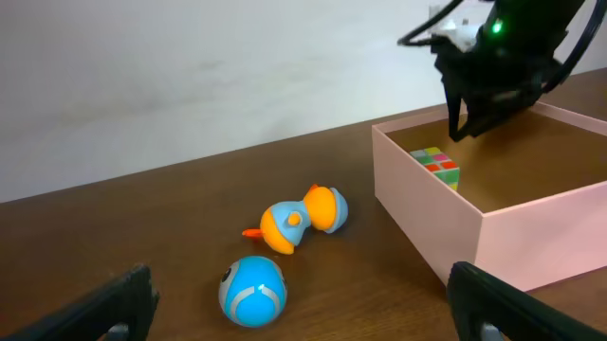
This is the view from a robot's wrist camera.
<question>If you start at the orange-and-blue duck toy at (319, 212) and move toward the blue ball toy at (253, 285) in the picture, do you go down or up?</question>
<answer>down</answer>
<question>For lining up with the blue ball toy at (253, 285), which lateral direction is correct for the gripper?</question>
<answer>left</answer>
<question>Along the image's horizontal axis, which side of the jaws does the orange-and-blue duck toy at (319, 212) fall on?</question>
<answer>right</answer>
